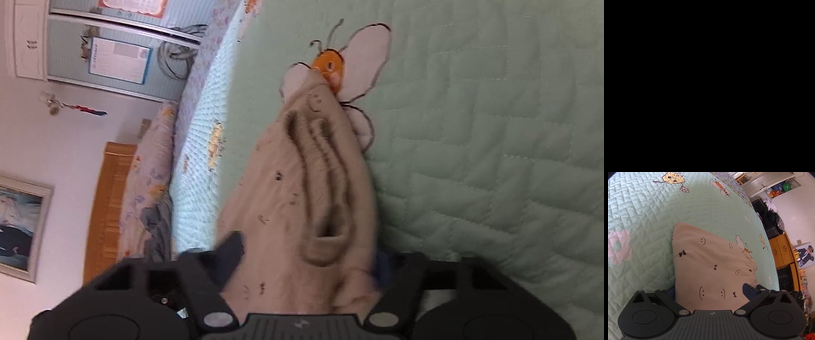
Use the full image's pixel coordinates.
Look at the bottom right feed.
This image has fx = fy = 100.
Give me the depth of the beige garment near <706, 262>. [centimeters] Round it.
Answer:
From the lens, the beige garment near <706, 262> is about 15 cm away.
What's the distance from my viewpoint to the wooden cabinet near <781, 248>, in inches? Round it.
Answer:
The distance between the lens and the wooden cabinet near <781, 248> is 42 in.
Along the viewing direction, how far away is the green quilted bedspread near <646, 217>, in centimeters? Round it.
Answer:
The estimated depth of the green quilted bedspread near <646, 217> from the camera is 11 cm.
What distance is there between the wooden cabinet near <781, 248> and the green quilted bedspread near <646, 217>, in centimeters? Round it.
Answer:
The straight-line distance between the wooden cabinet near <781, 248> and the green quilted bedspread near <646, 217> is 141 cm.
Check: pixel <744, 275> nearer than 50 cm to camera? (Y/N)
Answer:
Y.
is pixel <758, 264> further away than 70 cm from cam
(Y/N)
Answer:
N.
